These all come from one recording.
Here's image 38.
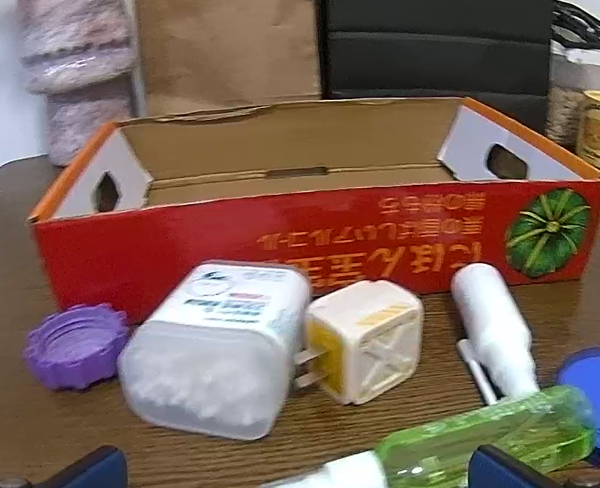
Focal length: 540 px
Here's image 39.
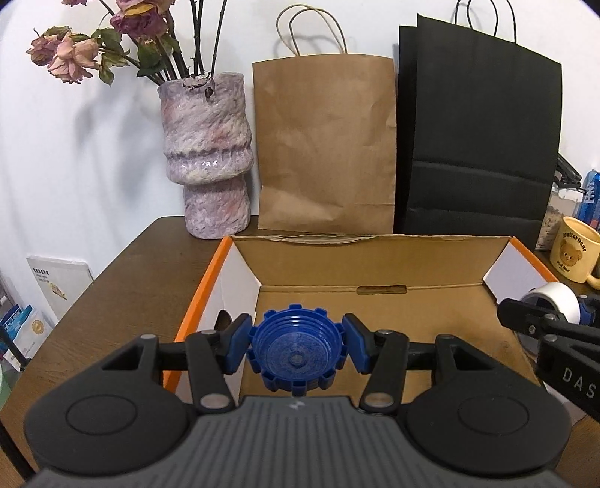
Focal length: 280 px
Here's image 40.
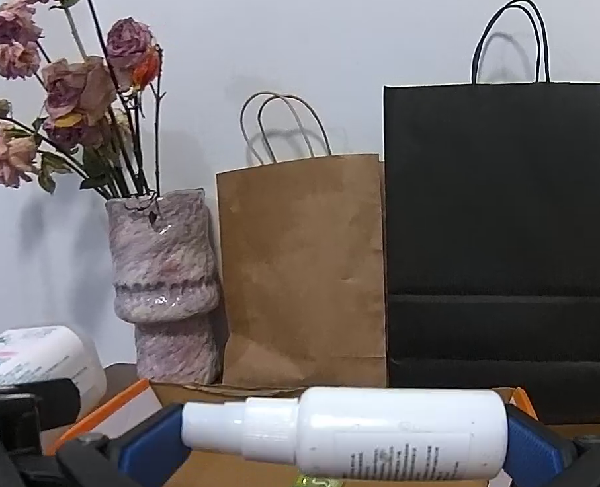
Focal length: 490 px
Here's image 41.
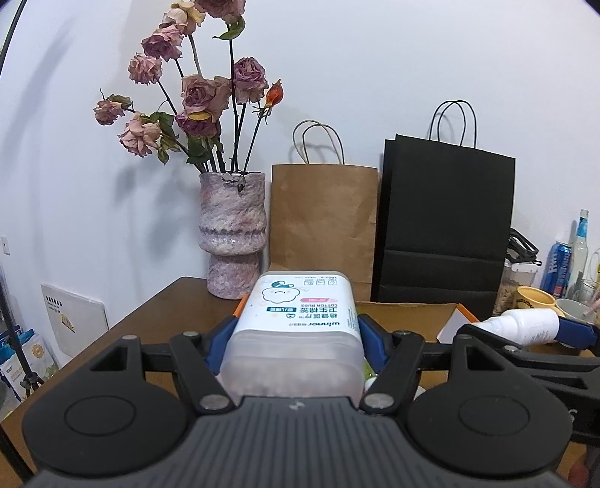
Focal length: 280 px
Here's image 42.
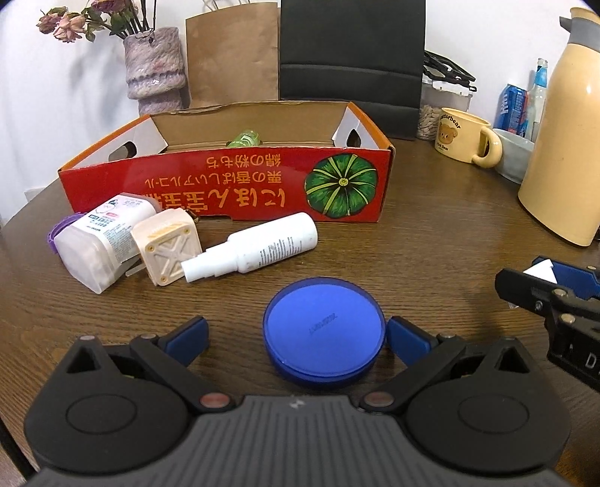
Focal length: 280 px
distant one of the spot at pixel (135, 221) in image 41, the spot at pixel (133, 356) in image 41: The spot at pixel (135, 221) in image 41.
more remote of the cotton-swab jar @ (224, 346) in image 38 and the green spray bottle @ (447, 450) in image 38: The cotton-swab jar.
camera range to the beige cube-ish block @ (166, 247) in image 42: 17 cm.
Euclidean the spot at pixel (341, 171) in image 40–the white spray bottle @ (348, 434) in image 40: 43 cm.
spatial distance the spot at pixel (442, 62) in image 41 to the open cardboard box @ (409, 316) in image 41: 54 cm.
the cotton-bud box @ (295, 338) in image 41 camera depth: 11 cm.
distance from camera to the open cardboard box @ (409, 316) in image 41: 40 cm.
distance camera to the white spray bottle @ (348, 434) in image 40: 12 cm.
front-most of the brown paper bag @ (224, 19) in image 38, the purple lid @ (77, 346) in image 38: The purple lid.
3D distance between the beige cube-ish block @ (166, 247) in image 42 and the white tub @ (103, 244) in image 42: 5 cm.
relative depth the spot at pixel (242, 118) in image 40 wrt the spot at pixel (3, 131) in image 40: 12 cm.
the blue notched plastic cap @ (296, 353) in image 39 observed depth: 13 cm.
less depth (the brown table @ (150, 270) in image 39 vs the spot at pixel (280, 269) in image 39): The spot at pixel (280, 269) in image 39.
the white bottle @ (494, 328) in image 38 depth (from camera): 24 cm.
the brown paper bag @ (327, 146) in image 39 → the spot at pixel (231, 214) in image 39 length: 17 cm.
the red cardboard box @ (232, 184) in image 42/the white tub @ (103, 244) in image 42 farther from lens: The red cardboard box.
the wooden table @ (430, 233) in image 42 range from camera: 24 cm.
